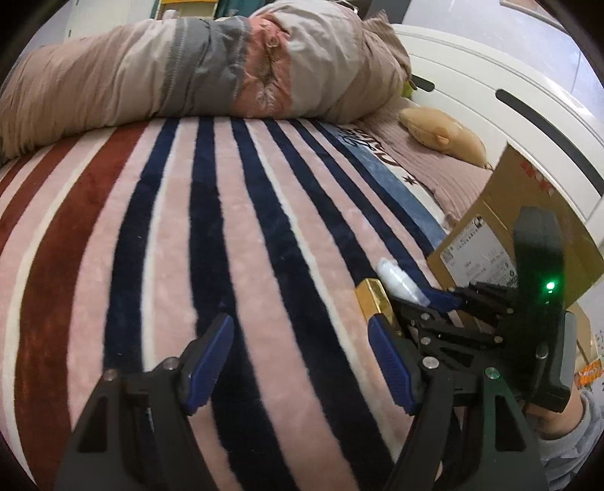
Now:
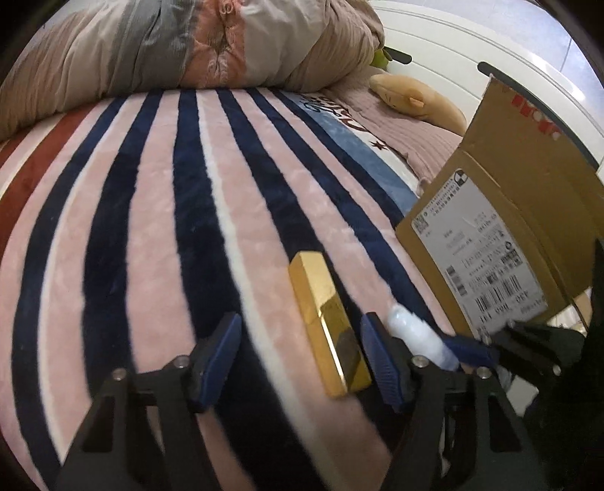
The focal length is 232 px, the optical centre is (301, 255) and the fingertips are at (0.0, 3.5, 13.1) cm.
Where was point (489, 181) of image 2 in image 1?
[500, 226]
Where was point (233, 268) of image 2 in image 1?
[318, 289]
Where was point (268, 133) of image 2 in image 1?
[321, 171]
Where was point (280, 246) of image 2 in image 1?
[348, 274]
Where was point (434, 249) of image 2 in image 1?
[457, 275]
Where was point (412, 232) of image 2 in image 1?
[440, 262]
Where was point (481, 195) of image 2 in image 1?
[493, 236]
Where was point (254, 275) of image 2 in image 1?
[333, 294]
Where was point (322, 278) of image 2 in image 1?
[383, 298]
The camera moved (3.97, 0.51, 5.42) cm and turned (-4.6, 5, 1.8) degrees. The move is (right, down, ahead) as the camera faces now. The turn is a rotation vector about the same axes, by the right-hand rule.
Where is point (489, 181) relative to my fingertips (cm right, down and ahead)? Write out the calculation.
Same point in image 1: (500, 226)
Lens distortion: too large to triangulate
Estimated depth ~ 11.8 cm
Right of the camera ~ 13.4 cm
Down from the camera ~ -5.3 cm
From the fingertips = (right, down, depth) - fingertips = (13.4, -5.3, 11.8) - (0.0, 3.5, 13.1) = (13.4, -8.8, -1.3) cm
Is that point where the fingertips would close? no
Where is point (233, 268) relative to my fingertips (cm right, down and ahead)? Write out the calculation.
Same point in image 1: (318, 289)
Lens distortion: small
With the camera's turn undone = (318, 289) rotated by (4.6, -5, -1.8) degrees = (298, 270)
Shift in x = 298 - 233 = 65 px
Pixels from centre = 298 - 301 = -3 px
Depth = (focal length * move right - pixels from centre * move ahead) / shift = (232 * 3.97 - (-3) * 5.42) / 65 = (921.04 - (-16.26)) / 65 = 937.3 / 65 = 14.4 cm
Right of the camera ~ -4.4 cm
Down from the camera ~ 0.8 cm
From the fingertips = (right, down, depth) - fingertips = (-4.4, 0.8, 14.4) - (0.0, 3.5, 13.1) = (-4.4, -2.7, 1.3) cm
Is that point where the fingertips would close? no
